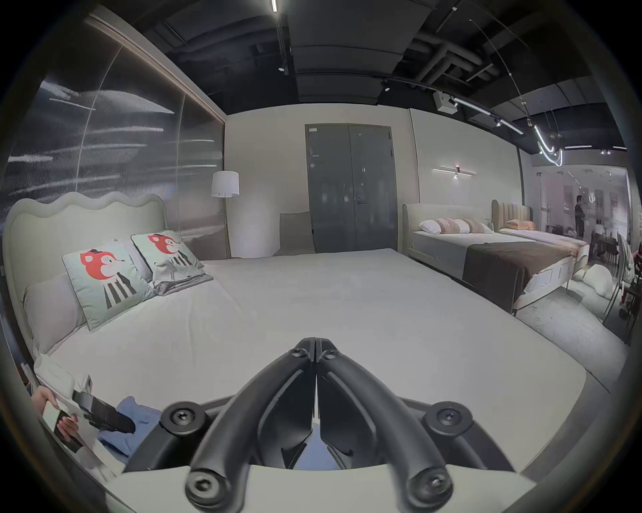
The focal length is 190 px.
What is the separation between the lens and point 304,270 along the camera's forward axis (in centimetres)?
102.3

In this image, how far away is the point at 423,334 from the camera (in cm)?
40.3

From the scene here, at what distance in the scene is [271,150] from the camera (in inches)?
104.16

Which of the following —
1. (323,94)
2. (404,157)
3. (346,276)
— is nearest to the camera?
(346,276)

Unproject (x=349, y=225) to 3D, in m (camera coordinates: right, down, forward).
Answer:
(0.452, -0.509, 2.964)

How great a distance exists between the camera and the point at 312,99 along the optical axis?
2.388 m

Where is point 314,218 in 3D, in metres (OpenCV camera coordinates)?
(-0.107, -0.603, 2.917)

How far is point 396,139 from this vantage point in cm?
265.7

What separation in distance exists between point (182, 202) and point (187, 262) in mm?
1123

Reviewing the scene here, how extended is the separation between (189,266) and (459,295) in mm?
1424

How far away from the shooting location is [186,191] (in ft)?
5.727

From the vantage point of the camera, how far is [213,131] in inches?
86.66

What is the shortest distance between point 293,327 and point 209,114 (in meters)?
3.205

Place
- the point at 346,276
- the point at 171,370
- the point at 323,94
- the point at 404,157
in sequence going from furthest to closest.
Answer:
the point at 404,157 > the point at 323,94 > the point at 346,276 > the point at 171,370

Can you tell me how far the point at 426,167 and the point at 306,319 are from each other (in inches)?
133.68

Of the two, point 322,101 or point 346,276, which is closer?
point 346,276

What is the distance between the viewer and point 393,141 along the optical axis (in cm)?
266.6

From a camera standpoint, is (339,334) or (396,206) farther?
(396,206)

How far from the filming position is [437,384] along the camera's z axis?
25.0 cm

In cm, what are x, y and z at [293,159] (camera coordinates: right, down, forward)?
(-43.0, -153.8, 269.6)

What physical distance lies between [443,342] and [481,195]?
4158mm

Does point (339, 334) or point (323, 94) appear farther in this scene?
point (323, 94)

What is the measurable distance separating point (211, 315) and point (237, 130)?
323.4cm
